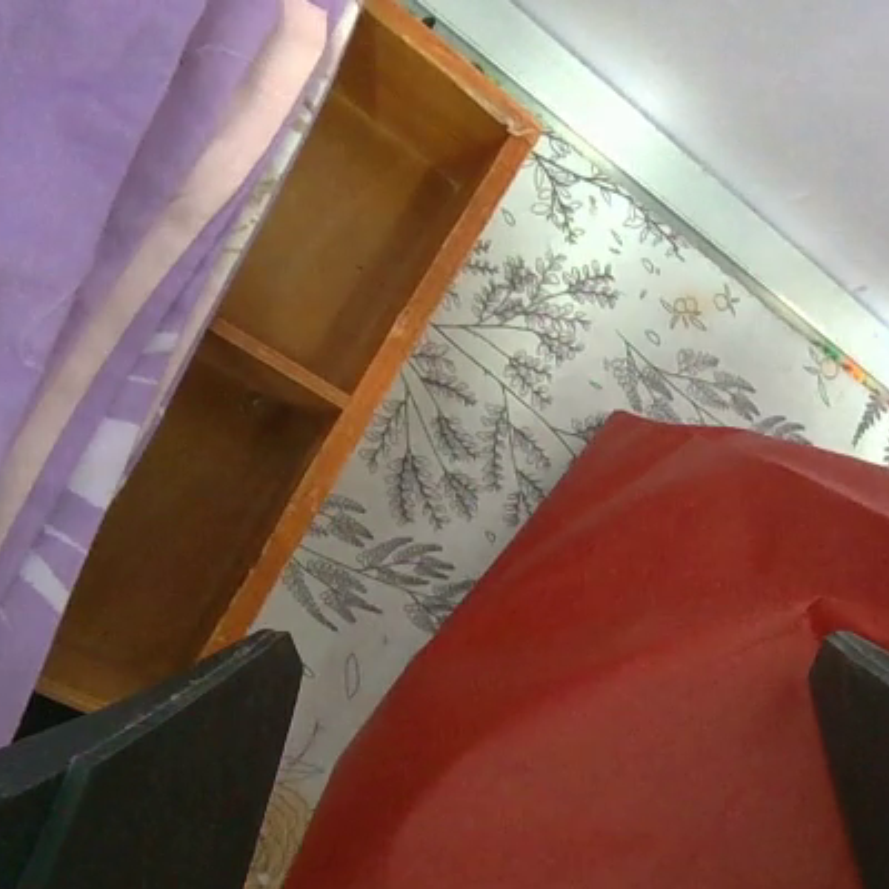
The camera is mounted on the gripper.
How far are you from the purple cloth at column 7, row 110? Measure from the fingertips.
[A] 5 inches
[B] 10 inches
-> A
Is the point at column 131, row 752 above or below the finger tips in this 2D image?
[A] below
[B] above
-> A
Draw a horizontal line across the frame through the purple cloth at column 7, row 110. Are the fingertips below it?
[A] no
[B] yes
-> B
